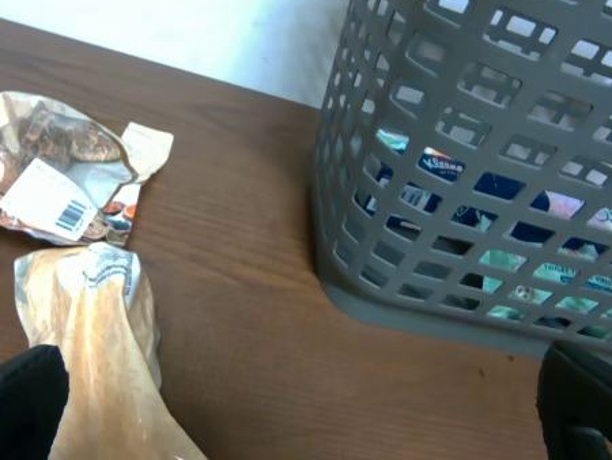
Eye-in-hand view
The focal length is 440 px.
- Looking at the barcode label @ (44, 200), how wide is it?
- 4.9 cm
- Give me the range from the camera to the pale tan packet @ (79, 283).
- 22.0 cm
- How far into the scene is the barcode label @ (44, 200), counting from the camera?
- 27.1 cm
